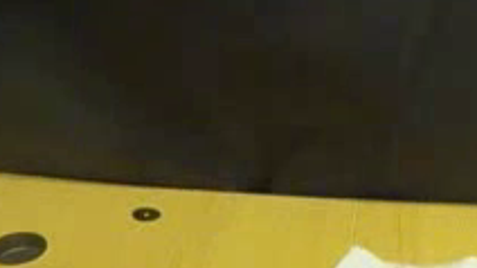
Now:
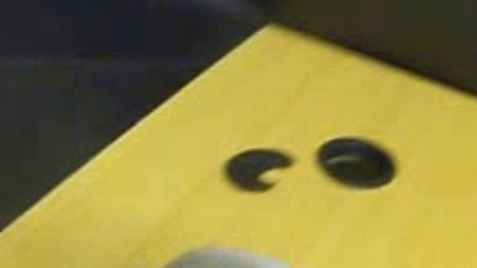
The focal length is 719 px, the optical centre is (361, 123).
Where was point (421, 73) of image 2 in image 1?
[78, 178]
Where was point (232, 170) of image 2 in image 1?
out of view
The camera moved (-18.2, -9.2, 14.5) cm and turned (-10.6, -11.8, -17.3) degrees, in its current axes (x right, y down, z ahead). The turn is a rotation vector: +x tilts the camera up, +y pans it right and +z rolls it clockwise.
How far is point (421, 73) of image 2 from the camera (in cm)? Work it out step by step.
In image 1: (78, 178)
Lens distortion: too large to triangulate
Estimated depth ≈ 55.5 cm
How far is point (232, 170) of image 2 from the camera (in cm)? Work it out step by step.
In image 1: out of view, so can't triangulate
Estimated depth ≈ 44.2 cm
